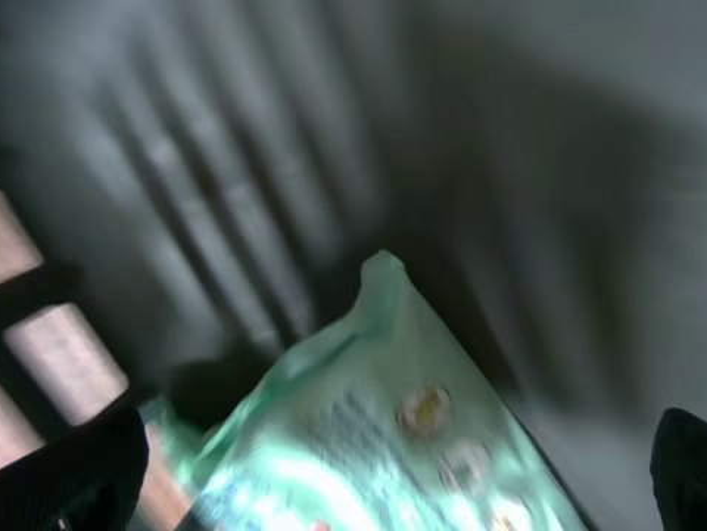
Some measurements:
Q: Tell me the distance from the camera to the spot at pixel 364,44. Answer in a sentence.
A: The camera is 107 millimetres from the spot at pixel 364,44.
Q: Which one is closer to the lens, the spot at pixel 578,493 or the spot at pixel 542,103, in this image? Tell me briefly.
A: Going with the spot at pixel 542,103.
Q: Say the depth of the spot at pixel 526,320. Tell me briefly.
A: 120 millimetres.
Q: Camera-to-spot at pixel 505,71 range? Answer in a sentence.
A: That's 101 millimetres.
